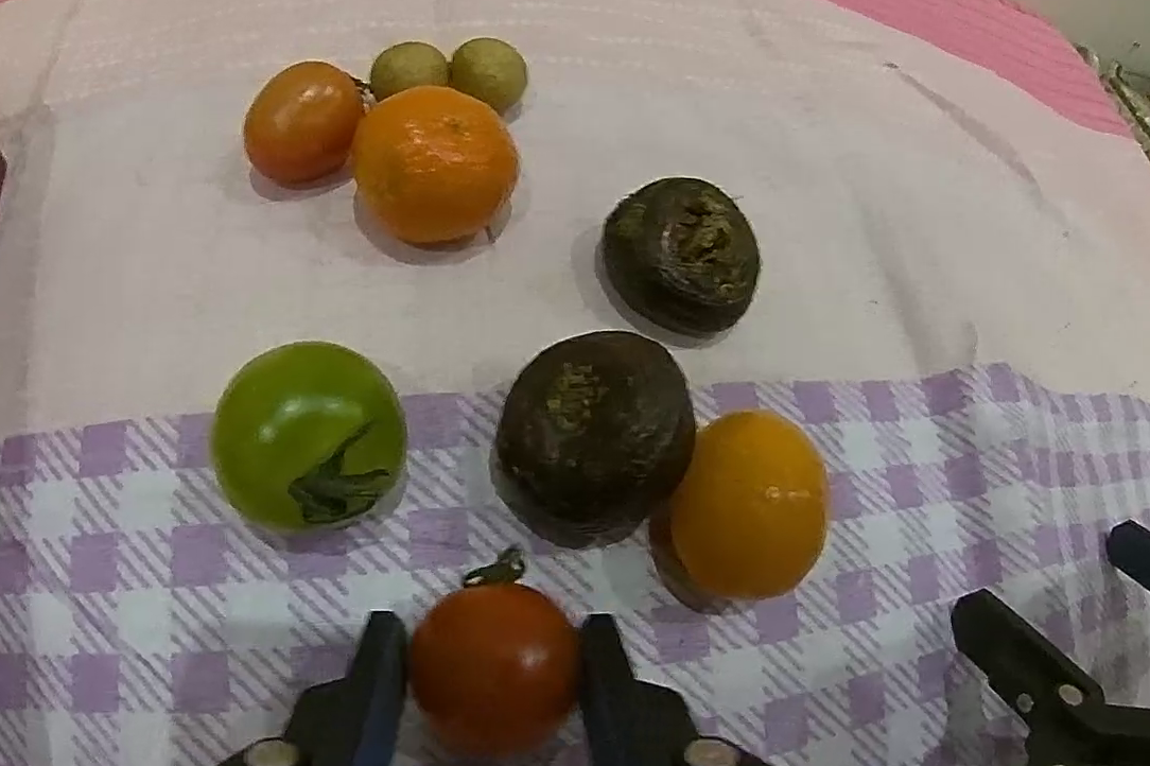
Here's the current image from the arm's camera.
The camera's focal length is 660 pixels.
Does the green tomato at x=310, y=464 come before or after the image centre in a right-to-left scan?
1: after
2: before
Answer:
1
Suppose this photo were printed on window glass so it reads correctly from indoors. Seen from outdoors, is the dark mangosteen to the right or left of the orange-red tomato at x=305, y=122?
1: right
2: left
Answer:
2
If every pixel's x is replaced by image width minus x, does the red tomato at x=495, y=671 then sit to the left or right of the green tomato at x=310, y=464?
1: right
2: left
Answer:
2
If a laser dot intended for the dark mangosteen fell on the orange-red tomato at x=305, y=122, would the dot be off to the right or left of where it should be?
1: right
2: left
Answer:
2
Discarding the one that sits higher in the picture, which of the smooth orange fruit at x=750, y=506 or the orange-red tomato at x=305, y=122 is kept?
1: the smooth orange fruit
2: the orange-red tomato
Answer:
1
